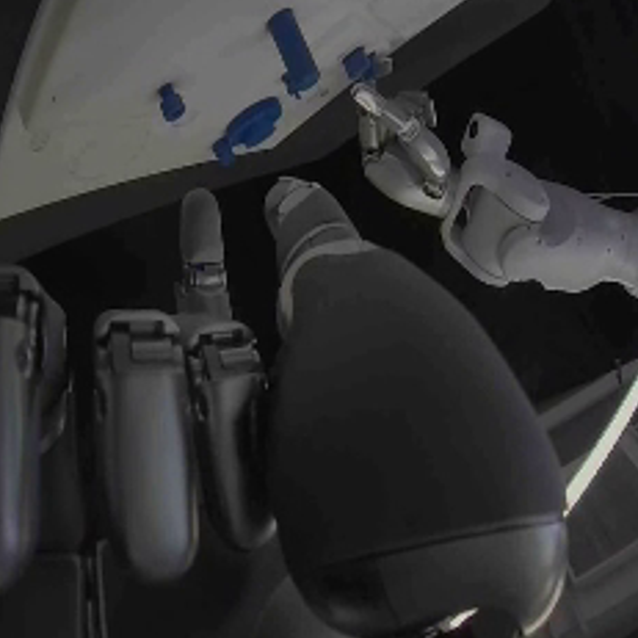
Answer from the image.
Question: Point (x=296, y=147) is how far from the camera?
Answer: About 575 mm.

Question: Point (x=164, y=56) is how far from the camera?
Answer: About 149 mm.

Question: Point (x=95, y=153) is how far from the camera?
Answer: About 211 mm.

Question: Point (x=531, y=1) is how far from the camera?
Answer: About 467 mm.

Question: Point (x=34, y=180) is how far from the camera?
Answer: About 186 mm.

Question: Point (x=332, y=117) is how far from the camera?
Answer: About 517 mm.

